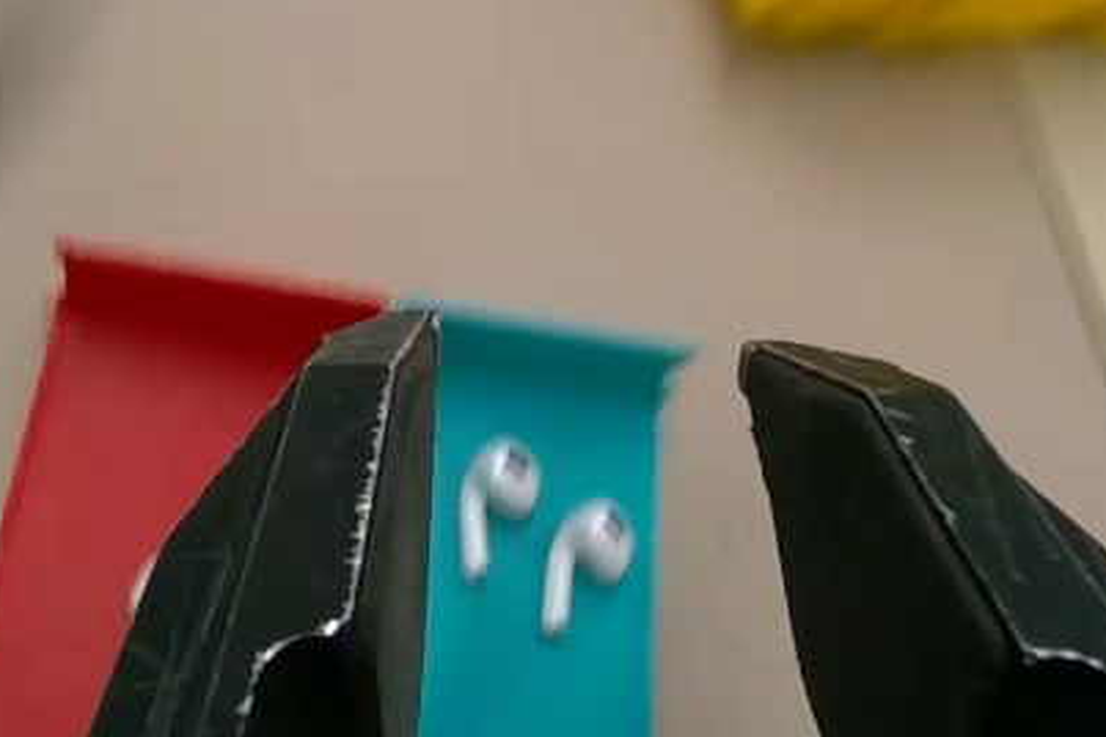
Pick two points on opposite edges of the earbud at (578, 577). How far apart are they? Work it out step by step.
Actual size ≈ 3.2 cm
Opposite edges: (551, 633), (615, 505)
Size in pixels = √((615 − 551)² + (633 − 505)²) = 143 px
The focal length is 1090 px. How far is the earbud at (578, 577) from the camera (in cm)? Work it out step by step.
Depth = focal length × actual size ÷ size in pixels = 1090 × 3.2 ÷ 143 = 24.4 cm
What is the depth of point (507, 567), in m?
0.24
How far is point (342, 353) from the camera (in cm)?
8.2
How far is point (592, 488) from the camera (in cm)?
25.5
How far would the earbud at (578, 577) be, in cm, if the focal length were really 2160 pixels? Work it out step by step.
Depth = focal length × actual size ÷ size in pixels = 2160 × 3.2 ÷ 143 = 48.3 cm
